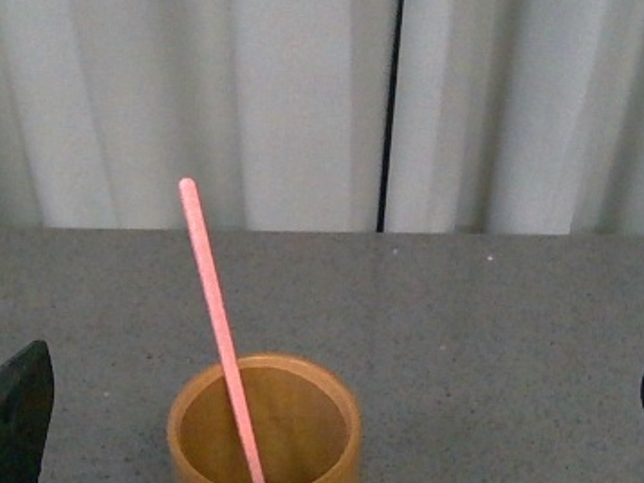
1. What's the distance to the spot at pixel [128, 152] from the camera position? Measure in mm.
623 millimeters
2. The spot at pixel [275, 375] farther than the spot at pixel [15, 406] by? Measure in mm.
249 millimeters
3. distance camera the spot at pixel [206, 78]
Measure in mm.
620 millimeters
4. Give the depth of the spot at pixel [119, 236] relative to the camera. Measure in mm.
652 millimeters
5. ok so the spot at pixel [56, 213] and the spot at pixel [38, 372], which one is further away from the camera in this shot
the spot at pixel [56, 213]
